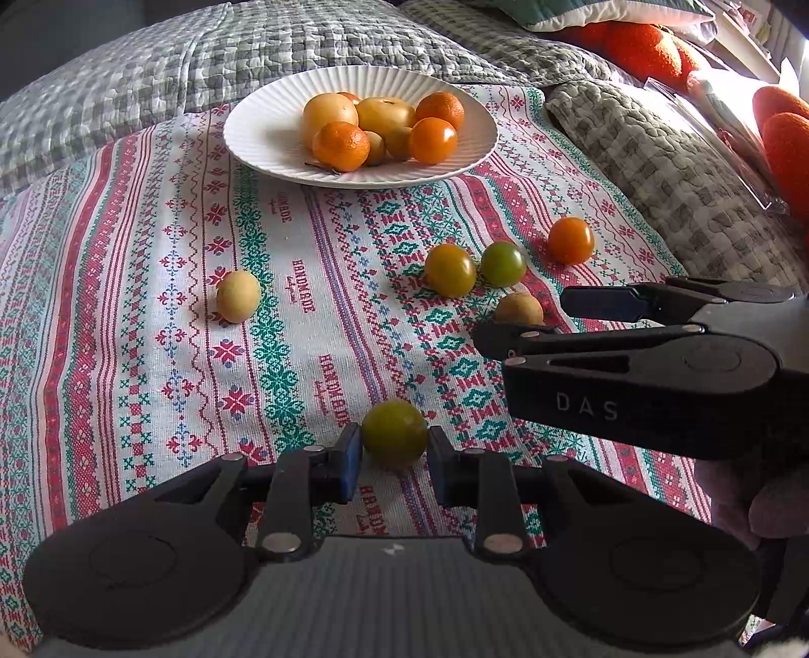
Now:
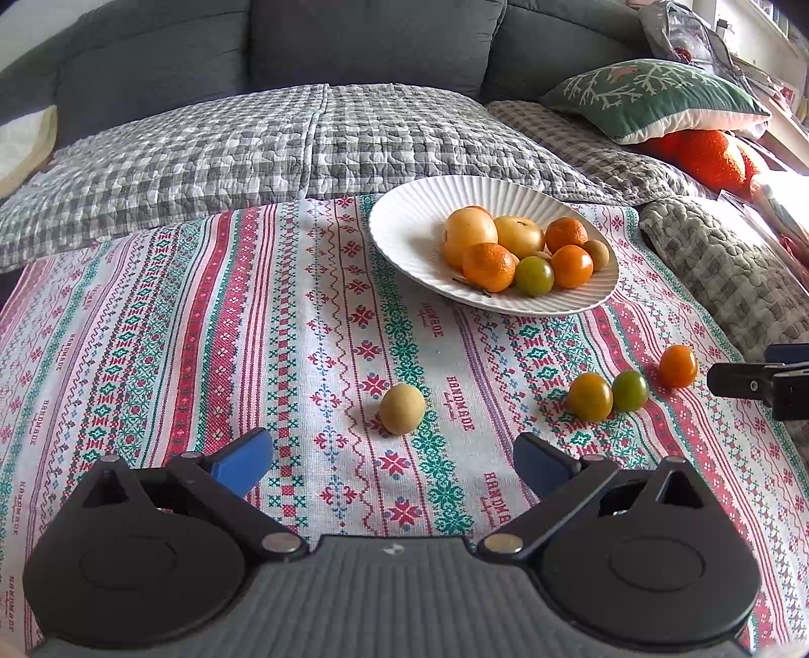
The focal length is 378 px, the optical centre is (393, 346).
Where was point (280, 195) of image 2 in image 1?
[160, 115]
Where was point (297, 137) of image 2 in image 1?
[176, 58]
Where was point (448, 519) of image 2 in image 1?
[278, 405]
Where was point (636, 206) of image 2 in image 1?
[542, 87]
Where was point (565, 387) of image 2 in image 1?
[424, 262]
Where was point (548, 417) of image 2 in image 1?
[401, 294]
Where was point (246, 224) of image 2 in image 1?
[126, 150]
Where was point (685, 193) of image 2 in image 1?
[607, 79]
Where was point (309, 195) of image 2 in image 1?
[187, 110]
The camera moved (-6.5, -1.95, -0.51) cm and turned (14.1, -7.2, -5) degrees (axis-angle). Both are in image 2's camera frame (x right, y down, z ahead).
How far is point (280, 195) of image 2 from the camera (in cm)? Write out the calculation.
Same point in image 1: (160, 115)
Lens distortion: too large to triangulate
Depth by eye ~ 36.4 cm
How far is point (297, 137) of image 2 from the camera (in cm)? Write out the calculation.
Same point in image 1: (176, 58)
Lens distortion: too large to triangulate
Depth by eye ~ 37.2 cm
